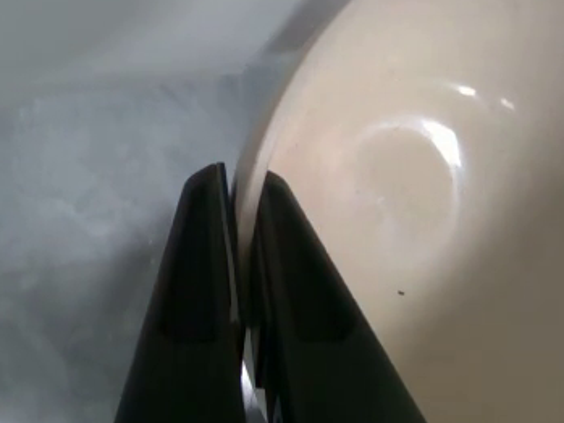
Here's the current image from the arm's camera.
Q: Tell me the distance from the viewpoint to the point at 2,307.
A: around 28.4 in
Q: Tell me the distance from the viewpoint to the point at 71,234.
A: around 28.9 in
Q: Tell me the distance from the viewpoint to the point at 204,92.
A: around 30.1 in
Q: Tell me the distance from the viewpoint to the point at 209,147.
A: around 30.4 in
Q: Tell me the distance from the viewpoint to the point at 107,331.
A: around 29.6 in
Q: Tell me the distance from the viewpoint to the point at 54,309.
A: around 29.2 in
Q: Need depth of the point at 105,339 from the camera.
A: around 29.5 in
